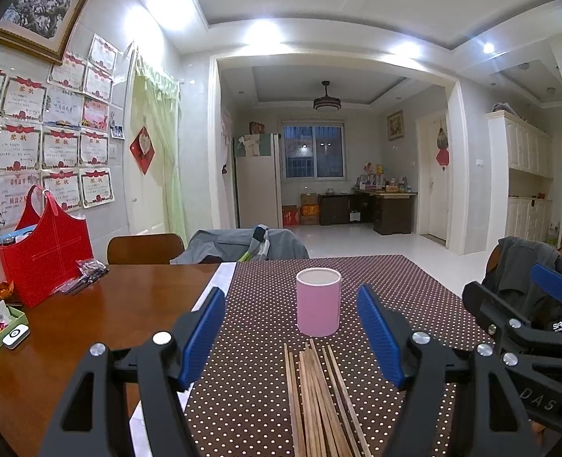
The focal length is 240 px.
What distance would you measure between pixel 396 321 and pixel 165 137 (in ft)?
7.57

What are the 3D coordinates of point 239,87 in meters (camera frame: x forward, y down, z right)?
(3.273, -2.236, -0.681)

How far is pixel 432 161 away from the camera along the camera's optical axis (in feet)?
10.80

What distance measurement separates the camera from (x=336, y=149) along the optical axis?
4857mm

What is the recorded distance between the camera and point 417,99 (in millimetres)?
3168

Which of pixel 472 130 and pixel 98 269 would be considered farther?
pixel 472 130

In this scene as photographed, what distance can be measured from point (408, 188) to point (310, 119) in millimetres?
2464

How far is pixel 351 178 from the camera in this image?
4970 millimetres

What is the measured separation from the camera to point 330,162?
491.7 cm

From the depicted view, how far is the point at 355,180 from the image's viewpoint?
4.99m

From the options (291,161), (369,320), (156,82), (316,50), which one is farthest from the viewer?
(291,161)

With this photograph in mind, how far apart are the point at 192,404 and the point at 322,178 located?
501.3 centimetres

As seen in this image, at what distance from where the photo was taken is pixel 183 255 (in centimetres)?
90.3

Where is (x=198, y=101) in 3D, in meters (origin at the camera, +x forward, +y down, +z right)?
(2.136, -1.317, -0.871)

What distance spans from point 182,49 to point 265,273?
8.394ft

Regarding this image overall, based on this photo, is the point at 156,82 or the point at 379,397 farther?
the point at 156,82

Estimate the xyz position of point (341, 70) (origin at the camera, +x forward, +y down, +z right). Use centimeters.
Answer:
(294.7, -238.0, 89.4)

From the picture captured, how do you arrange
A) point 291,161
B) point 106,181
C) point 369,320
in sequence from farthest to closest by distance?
point 291,161 → point 106,181 → point 369,320

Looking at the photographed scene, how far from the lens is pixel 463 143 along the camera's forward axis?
228.7 cm

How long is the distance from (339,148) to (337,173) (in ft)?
1.84

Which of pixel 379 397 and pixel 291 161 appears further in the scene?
pixel 291 161

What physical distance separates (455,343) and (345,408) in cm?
24.6

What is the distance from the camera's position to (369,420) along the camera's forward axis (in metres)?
0.21
